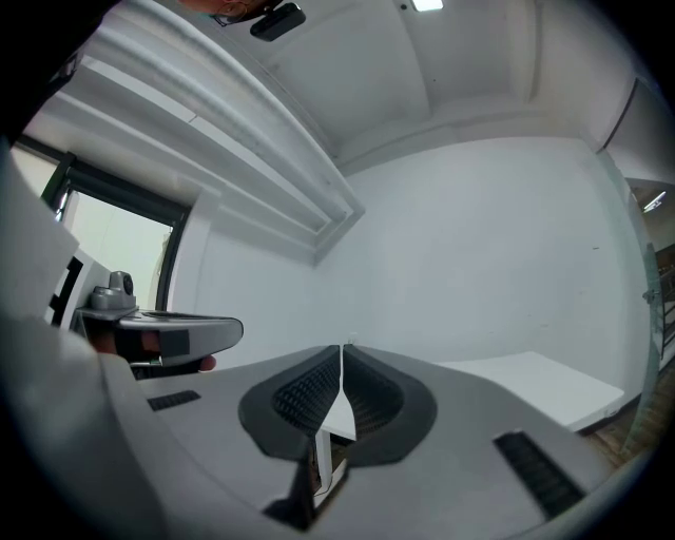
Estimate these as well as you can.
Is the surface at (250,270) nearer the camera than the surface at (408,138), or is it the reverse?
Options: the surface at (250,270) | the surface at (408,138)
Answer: the surface at (250,270)
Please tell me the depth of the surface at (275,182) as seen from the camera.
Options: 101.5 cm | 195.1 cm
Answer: 101.5 cm
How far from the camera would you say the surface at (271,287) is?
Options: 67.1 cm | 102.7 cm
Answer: 102.7 cm
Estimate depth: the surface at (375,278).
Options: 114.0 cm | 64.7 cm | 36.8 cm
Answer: 114.0 cm
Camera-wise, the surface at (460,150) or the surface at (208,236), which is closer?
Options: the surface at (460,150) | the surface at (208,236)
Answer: the surface at (208,236)
